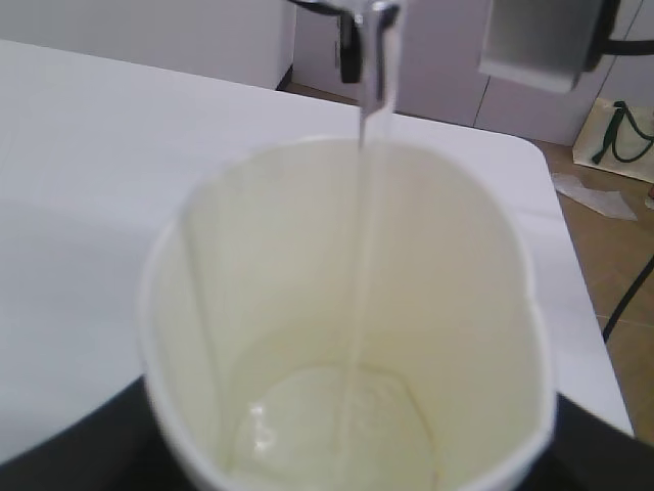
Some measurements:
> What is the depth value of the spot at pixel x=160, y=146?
approximately 40.4 cm
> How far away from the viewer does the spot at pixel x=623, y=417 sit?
approximately 25.5 cm
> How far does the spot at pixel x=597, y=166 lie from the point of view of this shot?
approximately 203.1 cm
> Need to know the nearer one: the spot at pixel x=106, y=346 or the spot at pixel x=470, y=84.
the spot at pixel x=106, y=346
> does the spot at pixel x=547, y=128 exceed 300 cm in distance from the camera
no
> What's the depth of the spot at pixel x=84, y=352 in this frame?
approximately 25.0 cm
